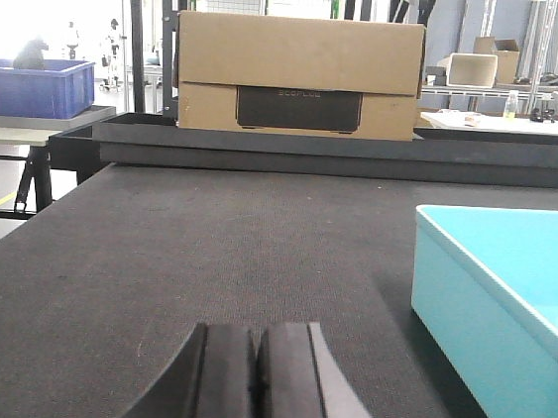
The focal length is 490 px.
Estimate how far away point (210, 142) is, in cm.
95.3
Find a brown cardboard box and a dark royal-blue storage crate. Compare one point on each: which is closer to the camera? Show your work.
Brown cardboard box: at (298, 74), depth ≈ 94.0 cm
Dark royal-blue storage crate: at (36, 88), depth ≈ 149.0 cm
Comparison: 94.0 < 149.0
Answer: brown cardboard box
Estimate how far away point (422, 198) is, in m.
0.859
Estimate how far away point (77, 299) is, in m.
0.468
